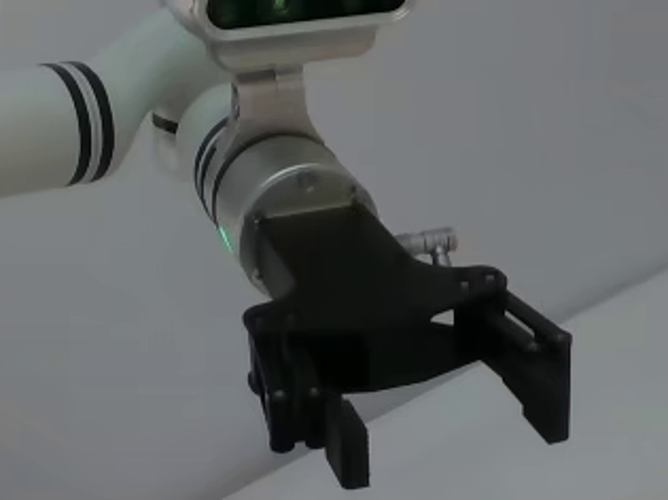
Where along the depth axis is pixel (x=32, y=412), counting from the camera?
approx. 34.6in
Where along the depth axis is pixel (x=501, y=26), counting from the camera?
approx. 35.9in
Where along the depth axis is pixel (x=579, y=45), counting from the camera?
approx. 36.4in
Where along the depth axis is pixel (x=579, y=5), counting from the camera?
approx. 36.3in
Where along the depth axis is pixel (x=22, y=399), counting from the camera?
approx. 34.5in
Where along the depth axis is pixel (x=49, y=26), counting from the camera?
approx. 33.4in
